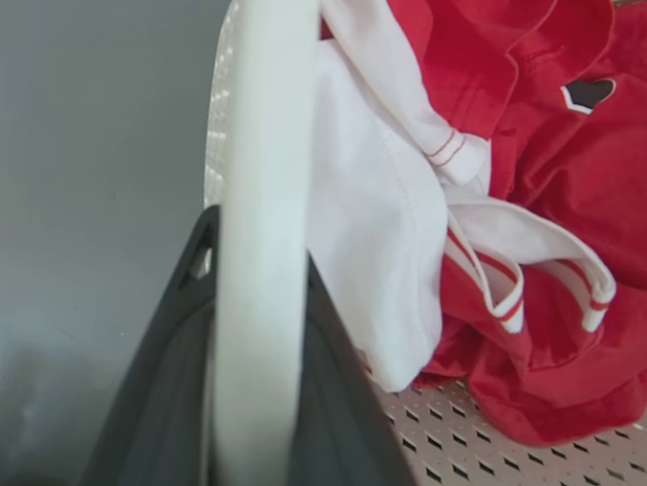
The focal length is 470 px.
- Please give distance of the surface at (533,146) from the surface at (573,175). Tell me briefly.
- approx 1.9 cm
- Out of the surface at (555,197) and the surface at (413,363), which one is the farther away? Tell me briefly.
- The surface at (555,197), I'd say.
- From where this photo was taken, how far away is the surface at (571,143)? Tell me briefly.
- Looks like 20.4 cm.
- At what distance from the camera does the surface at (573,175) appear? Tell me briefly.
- 20.4 cm from the camera.
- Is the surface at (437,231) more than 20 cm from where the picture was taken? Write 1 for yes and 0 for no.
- 0
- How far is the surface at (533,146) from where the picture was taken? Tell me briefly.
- About 20.0 cm from the camera.
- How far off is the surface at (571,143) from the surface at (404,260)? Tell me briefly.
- Estimated: 10.5 cm.
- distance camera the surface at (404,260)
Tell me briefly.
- 14.5 cm from the camera.
